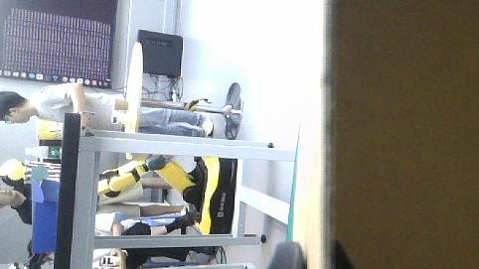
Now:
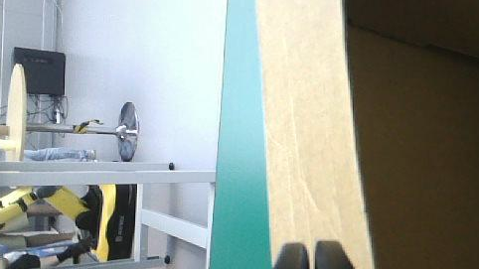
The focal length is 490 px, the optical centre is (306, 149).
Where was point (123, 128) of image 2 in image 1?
[229, 108]
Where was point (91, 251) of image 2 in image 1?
[196, 224]
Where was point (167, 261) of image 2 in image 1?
[263, 240]
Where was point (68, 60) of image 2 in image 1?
[185, 43]
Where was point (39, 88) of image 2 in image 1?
[158, 69]
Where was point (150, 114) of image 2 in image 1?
[253, 95]
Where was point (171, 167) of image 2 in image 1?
[270, 146]
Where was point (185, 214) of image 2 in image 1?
[281, 195]
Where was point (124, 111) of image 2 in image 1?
[231, 92]
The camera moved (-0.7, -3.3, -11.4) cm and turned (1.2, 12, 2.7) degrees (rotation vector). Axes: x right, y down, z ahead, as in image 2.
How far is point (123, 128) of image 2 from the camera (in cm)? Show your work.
Same point in image 1: (229, 108)
Lens distortion: small
Without the rotation = (229, 108) rotated by (-1.2, -12, -2.7) degrees = (117, 123)
Parallax in x = 117 − 123 = -6 px, too small to triangulate
Estimated depth ≈ 360.8 cm
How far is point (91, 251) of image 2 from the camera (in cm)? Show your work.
Same point in image 1: (196, 224)
Lens distortion: small
Without the rotation = (196, 224) rotated by (-1.2, -12, -2.7) degrees = (85, 248)
Parallax in x = 85 − 91 = -6 px, too small to triangulate
Estimated depth ≈ 348.8 cm
